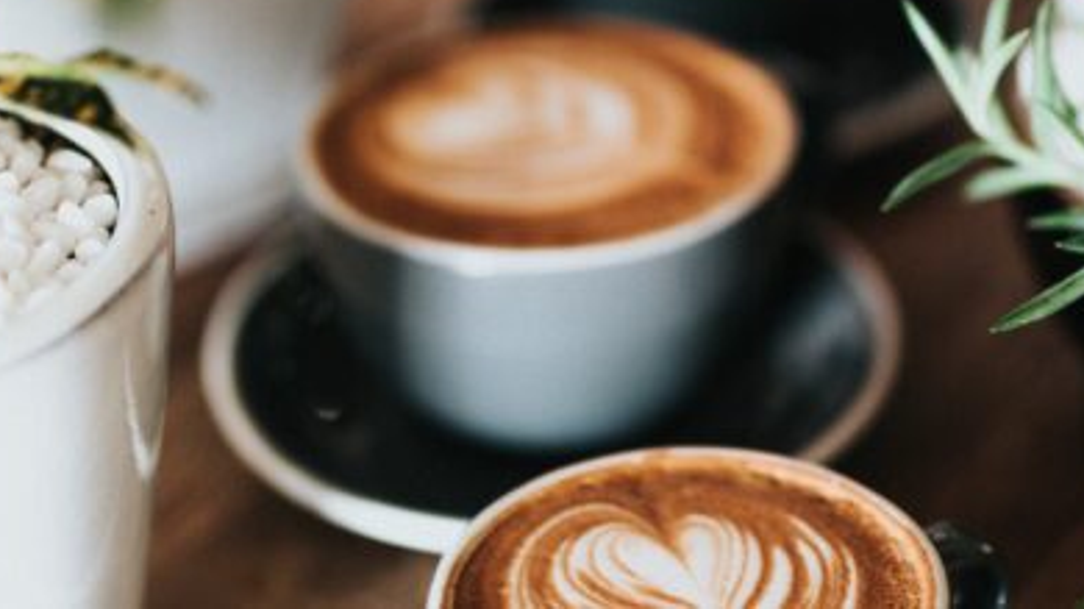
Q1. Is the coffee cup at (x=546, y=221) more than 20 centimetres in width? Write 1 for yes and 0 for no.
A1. 0

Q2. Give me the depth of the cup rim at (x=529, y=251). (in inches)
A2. Estimated at 21.1 inches.

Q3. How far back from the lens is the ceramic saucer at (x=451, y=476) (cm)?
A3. Its depth is about 55.3 centimetres.

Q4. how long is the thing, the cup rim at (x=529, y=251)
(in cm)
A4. It measures roughly 9.0 centimetres.

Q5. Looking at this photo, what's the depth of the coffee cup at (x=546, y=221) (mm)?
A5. Roughly 552 millimetres from the viewpoint.

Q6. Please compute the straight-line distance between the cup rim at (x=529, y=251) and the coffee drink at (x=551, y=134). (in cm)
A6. Roughly 4.7 centimetres.

